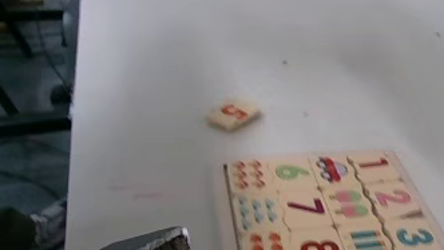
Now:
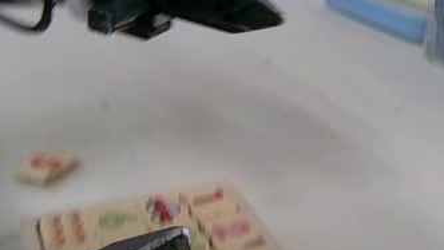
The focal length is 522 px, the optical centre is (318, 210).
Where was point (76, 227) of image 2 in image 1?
[257, 173]
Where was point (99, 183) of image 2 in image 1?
[276, 136]
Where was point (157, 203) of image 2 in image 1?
[326, 162]
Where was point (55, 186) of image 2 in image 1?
[240, 133]
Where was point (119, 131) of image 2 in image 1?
[295, 89]
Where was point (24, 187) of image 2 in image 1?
[215, 130]
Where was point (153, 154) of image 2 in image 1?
[324, 114]
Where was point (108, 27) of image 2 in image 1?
moved
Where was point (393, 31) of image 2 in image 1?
out of view
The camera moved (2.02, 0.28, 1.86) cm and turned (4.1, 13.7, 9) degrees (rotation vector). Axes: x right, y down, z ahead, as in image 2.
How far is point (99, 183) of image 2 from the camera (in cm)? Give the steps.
Match in image 1: (276, 136)
Lens distortion: small
With the camera's turn undone = (276, 136) rotated by (-4.1, -13.7, -9) degrees = (138, 189)
Disparity in x = 138 - 99 = 39 px
Pixels from centre = 138 - 318 = -180 px
Depth = (focal length · move right - pixels from centre · move ahead) / disparity = (522 · 2.02 - (-180) · 1.86) / 39 = (1054.44 - (-334.8)) / 39 = 1389.24 / 39 = 35.6 cm
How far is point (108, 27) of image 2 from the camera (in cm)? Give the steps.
Match in image 1: it moved, so can't triangulate
Estimated depth ≈ 29.5 cm
